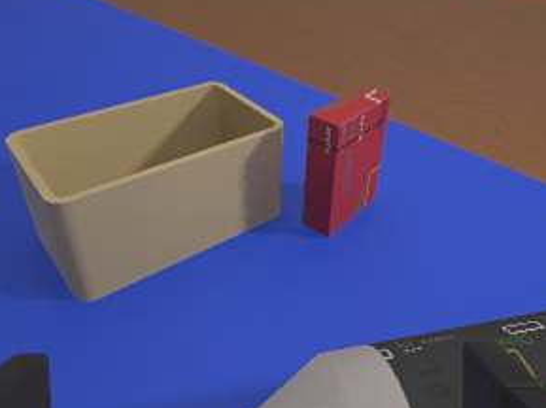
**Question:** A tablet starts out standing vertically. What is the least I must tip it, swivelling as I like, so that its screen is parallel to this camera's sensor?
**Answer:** 37 deg

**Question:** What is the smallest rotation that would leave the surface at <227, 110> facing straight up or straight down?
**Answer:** 90 deg

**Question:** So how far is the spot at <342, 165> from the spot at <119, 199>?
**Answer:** 12 cm

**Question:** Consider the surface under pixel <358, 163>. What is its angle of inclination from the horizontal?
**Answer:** 90 deg

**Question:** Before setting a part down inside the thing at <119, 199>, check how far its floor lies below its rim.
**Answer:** 6 cm

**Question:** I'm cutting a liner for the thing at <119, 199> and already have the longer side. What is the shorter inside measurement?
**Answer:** 7 cm

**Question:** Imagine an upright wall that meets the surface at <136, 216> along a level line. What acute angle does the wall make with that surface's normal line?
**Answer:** 90 deg

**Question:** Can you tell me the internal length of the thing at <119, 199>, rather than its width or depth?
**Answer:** 12 cm

